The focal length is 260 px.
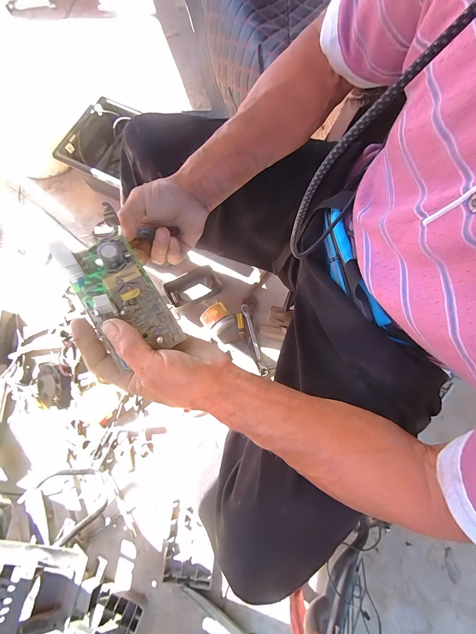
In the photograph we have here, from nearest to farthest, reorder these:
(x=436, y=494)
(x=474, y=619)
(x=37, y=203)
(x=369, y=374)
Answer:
(x=436, y=494), (x=369, y=374), (x=474, y=619), (x=37, y=203)

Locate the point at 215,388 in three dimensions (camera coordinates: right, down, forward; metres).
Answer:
(-0.021, 0.067, 0.241)

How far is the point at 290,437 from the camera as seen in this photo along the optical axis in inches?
9.49

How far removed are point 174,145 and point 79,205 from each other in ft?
2.292

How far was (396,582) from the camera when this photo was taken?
0.680 m

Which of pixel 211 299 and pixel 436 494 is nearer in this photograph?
pixel 436 494

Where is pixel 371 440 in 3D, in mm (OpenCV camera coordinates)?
(128, 119, 245)

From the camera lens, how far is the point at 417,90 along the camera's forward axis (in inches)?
8.58

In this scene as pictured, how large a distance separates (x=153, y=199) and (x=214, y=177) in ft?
0.274

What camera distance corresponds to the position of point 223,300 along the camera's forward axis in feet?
2.679

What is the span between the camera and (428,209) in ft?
0.691

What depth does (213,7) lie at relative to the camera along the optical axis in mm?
739

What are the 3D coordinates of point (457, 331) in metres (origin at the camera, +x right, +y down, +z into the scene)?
(0.177, 0.012, 0.207)

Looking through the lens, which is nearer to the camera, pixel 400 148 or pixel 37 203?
pixel 400 148

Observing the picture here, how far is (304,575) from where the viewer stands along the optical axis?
0.848 feet

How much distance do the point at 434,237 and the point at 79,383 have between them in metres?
0.881

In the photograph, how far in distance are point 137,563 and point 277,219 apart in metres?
0.927

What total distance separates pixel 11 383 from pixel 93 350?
75.5 cm

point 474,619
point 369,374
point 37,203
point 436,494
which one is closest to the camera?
point 436,494

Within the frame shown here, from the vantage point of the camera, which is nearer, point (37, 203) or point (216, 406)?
point (216, 406)

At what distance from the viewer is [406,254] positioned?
0.796 ft

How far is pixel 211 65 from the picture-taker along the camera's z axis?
2.666ft

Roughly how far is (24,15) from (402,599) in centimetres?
236.8
